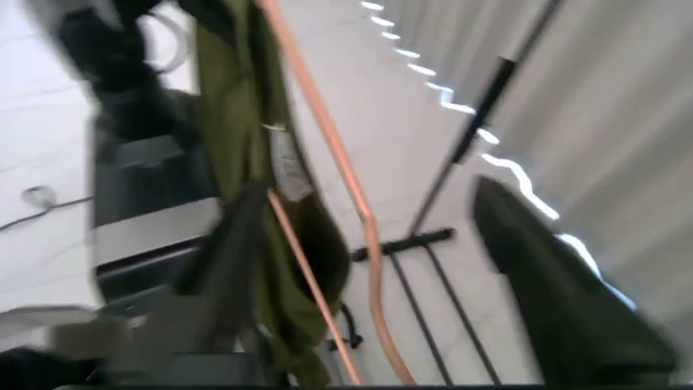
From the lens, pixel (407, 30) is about 196.6 centimeters away.
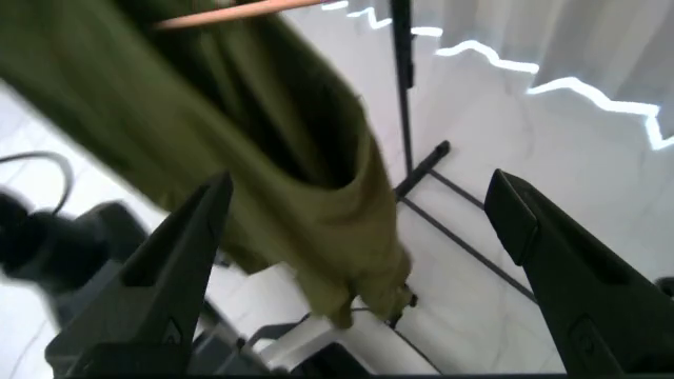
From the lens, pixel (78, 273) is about 39.9 centimeters away.
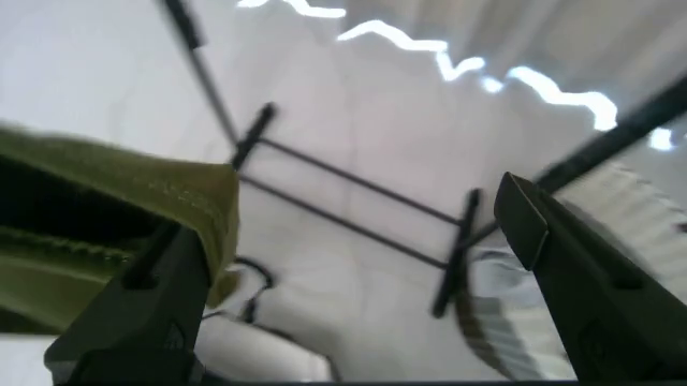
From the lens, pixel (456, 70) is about 121.4 centimeters away.
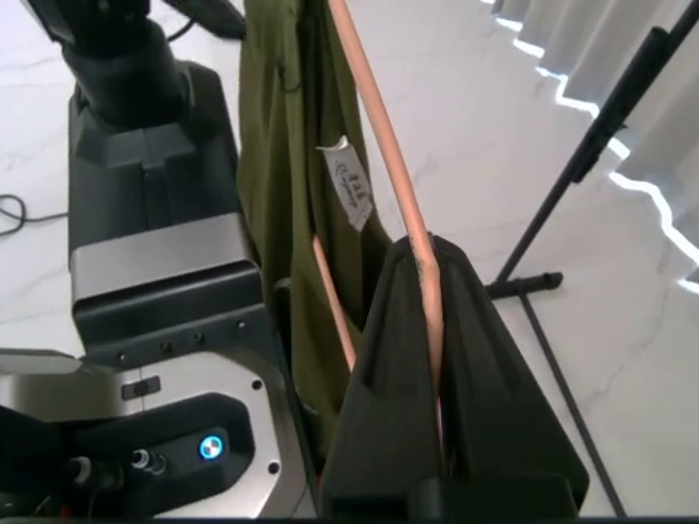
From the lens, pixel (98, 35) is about 37.5 centimeters away.
